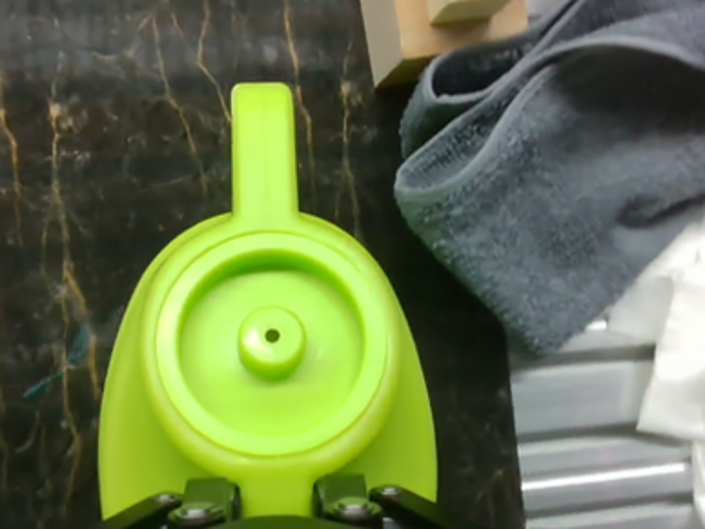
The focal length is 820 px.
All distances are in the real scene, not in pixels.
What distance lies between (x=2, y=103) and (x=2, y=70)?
16 mm

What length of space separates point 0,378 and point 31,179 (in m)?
0.097

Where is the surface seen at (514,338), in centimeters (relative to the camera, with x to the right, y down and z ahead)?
(7.9, 3.6, 41.2)

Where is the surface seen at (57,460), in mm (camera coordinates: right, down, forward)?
(-143, 95, 392)

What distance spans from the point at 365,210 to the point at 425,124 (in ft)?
0.221

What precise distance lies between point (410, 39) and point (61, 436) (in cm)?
25.0

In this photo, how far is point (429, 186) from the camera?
0.373 m

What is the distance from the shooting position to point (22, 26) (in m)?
0.392

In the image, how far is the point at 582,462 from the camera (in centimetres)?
44.8

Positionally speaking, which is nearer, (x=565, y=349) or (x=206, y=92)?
(x=206, y=92)

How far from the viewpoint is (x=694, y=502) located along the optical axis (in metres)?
0.460

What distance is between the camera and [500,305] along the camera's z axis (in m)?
0.395

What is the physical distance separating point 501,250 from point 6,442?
0.254 meters

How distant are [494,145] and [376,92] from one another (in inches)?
3.63

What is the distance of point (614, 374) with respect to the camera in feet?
1.482

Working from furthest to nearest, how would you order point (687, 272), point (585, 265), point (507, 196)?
point (687, 272) > point (585, 265) > point (507, 196)

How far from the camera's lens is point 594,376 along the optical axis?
1.476ft

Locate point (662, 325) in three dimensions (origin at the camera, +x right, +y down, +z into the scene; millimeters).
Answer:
(163, 32, 451)

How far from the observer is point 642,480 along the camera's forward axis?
45.5 centimetres

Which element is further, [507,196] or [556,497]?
[556,497]

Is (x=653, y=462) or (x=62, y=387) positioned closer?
(x=62, y=387)

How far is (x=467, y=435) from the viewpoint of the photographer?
43.4 centimetres

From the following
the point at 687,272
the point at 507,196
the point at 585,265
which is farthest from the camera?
the point at 687,272
